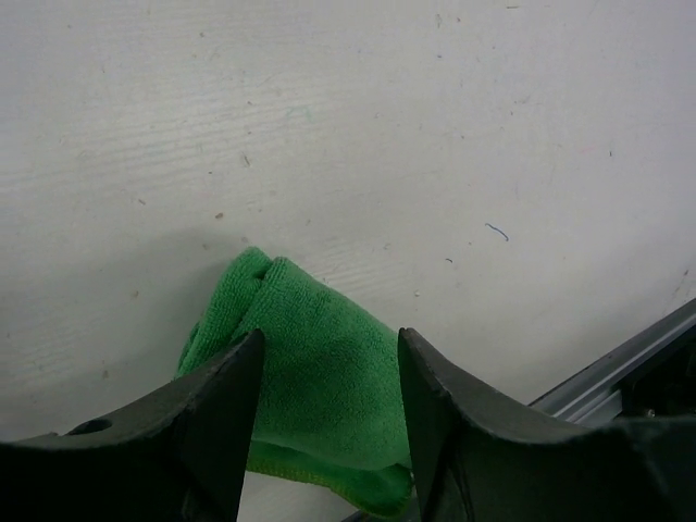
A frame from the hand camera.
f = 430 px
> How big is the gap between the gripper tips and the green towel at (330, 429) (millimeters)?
44
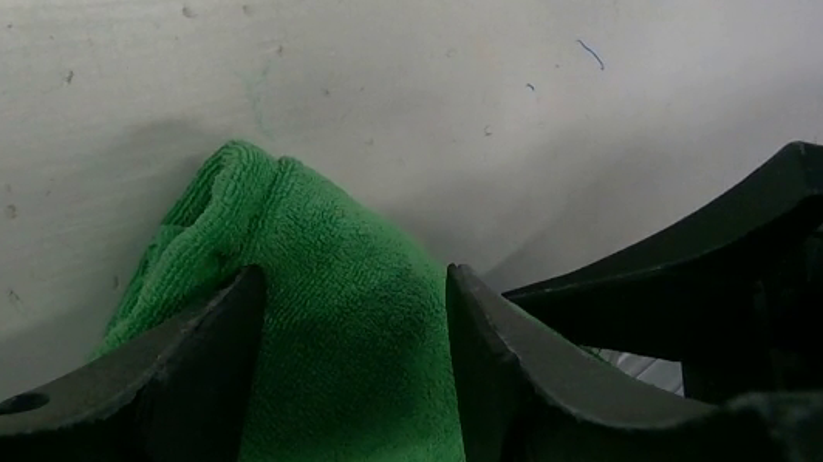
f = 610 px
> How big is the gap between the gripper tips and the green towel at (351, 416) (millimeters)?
39
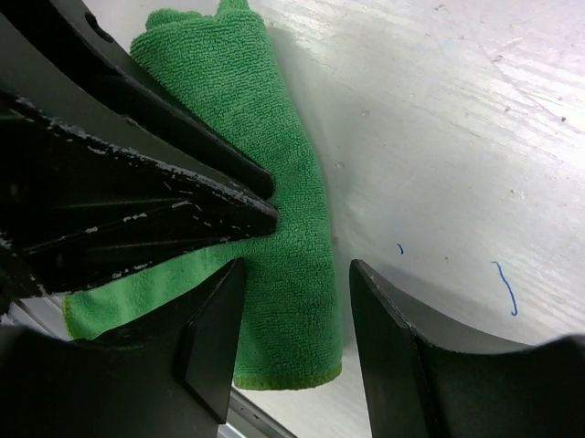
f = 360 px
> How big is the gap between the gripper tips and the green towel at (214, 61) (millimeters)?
88
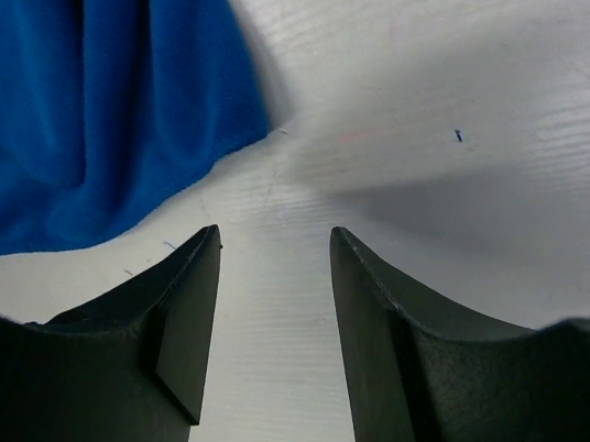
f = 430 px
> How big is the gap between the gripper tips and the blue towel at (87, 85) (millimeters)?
94
